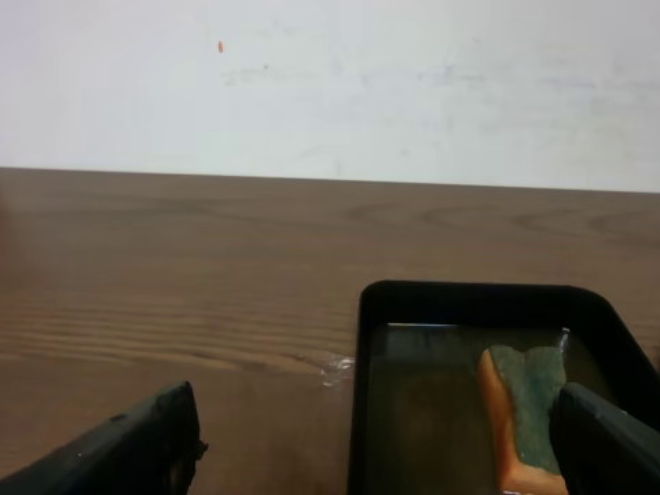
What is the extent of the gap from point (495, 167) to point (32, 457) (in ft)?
1.775

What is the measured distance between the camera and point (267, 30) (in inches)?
20.42

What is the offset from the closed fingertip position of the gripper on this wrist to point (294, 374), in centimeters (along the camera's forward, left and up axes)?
(22.4, 3.3, -5.6)

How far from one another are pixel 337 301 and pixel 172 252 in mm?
185

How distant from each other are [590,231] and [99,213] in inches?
22.15

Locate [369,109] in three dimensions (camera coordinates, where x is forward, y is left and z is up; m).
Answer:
(0.551, -0.050, 0.171)

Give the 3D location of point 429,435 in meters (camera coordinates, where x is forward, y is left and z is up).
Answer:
(0.270, -0.062, -0.116)

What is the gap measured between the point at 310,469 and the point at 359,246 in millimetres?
246

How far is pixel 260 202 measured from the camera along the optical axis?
0.557 metres

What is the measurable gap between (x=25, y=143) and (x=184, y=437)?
67.8 cm

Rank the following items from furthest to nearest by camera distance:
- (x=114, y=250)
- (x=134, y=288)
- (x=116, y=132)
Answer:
(x=116, y=132)
(x=114, y=250)
(x=134, y=288)

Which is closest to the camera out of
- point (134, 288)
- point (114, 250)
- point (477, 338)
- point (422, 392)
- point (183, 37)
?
point (422, 392)

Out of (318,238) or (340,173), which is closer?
(318,238)

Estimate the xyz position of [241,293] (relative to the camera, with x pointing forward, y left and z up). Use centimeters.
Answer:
(40.2, 7.6, -4.1)

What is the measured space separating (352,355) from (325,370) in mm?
24

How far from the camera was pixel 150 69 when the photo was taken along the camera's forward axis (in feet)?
1.835

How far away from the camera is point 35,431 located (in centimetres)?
29.1

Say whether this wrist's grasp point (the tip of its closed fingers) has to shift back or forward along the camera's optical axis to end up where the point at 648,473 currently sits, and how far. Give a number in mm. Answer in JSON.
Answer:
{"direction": "back", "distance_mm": 34}

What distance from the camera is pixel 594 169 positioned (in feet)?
1.836

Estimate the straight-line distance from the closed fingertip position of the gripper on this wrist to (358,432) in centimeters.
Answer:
19.2

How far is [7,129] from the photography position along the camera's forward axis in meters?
0.627

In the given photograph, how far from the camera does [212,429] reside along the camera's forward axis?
11.18 inches

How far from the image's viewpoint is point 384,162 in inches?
23.10

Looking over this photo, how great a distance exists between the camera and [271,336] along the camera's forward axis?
35.4cm

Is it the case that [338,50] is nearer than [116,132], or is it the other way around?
[338,50]

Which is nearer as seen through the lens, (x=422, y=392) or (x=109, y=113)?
(x=422, y=392)

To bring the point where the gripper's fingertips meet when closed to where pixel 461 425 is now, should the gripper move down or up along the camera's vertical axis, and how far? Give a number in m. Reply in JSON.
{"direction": "down", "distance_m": 0.079}
